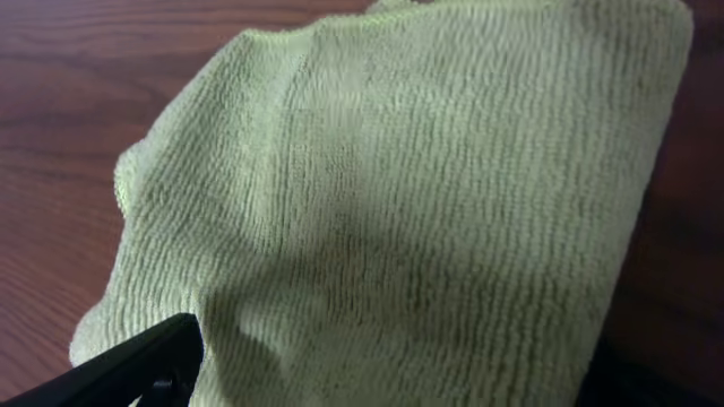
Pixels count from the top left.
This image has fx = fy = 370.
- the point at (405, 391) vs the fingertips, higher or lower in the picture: lower
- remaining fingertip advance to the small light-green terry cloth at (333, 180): 0.03 metres
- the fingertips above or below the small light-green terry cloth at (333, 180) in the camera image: below
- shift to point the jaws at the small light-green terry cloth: 0.01 metres left, 0.03 metres up
